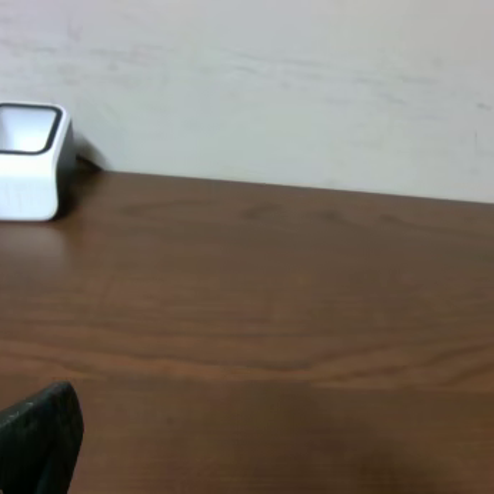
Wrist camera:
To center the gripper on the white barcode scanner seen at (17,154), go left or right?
Left
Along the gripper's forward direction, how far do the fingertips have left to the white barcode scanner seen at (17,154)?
0.352m
